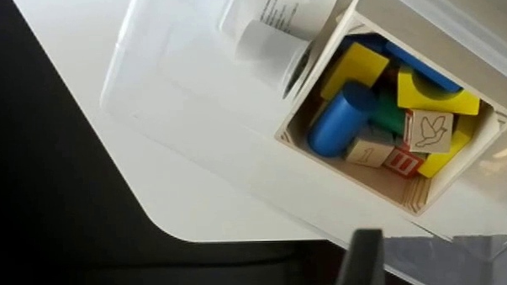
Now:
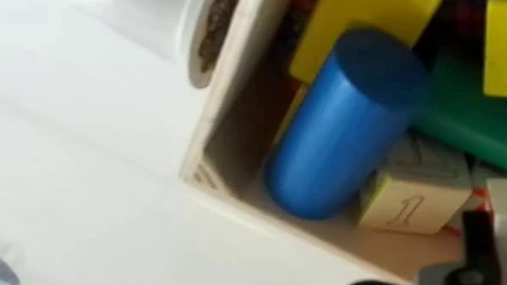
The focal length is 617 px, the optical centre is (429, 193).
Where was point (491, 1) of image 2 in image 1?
[400, 73]
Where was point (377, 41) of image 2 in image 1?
[357, 85]
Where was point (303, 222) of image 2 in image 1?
[323, 158]
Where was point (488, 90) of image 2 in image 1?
[399, 105]
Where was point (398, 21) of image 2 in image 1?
[366, 78]
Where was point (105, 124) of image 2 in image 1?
[233, 112]
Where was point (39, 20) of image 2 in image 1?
[205, 65]
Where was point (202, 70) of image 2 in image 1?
[287, 93]
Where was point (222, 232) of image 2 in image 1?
[283, 163]
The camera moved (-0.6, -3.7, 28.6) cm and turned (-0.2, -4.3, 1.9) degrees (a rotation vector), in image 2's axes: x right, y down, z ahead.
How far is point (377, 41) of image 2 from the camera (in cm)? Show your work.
Same point in image 1: (357, 85)
Lens distortion: small
Corrected for the turn = (357, 85) rotated by (0.2, 4.3, -1.9) degrees = (400, 85)
Shift in y = 85 - 41 = 44 px
Pixels from centre = 85 - 193 = -108 px
Depth = (focal length × move down - pixels from centre × move ahead) / shift = (617 × (-3.7) - (-108) × 28.6) / 44 = (-2282.9 - (-3088.8)) / 44 = 805.9 / 44 = 18.3 cm
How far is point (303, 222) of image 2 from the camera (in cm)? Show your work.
Same point in image 1: (323, 158)
Lens distortion: small
Corrected for the turn = (323, 158) rotated by (0.2, 4.3, -1.9) degrees = (369, 159)
Shift in x = 369 - 303 = 66 px
Pixels from centre = 369 - 429 = -60 px
Depth = (focal length × move right - pixels from centre × move ahead) / shift = (617 × (-0.6) - (-60) × 28.6) / 66 = (-370.2 - (-1716)) / 66 = 1345.8 / 66 = 20.4 cm
